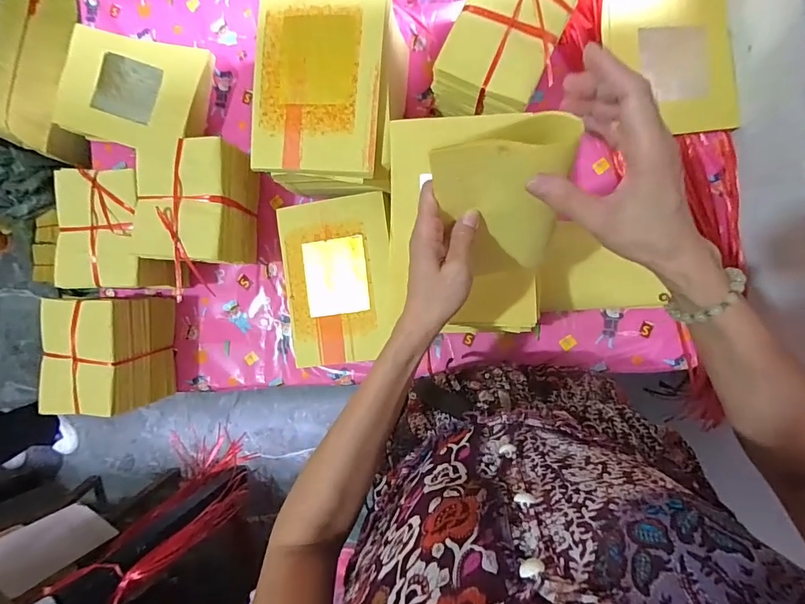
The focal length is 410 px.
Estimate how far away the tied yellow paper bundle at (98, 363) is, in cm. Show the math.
Edges: (41, 356), (175, 356)
Real size ~ 20.5 cm
Size in pixels = 175 - 41 = 134 px
Depth = focal length * real size / size in pixels = 410 * 20.5 / 134 = 62.7 cm
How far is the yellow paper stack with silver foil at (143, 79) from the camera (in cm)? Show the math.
Edges: (60, 77), (207, 107)
Real size ~ 24.0 cm
Size in pixels = sqrt((207 - 60)**2 + (107 - 77)**2) = 150 px
Depth = focal length * real size / size in pixels = 410 * 24.0 / 150 = 65.6 cm
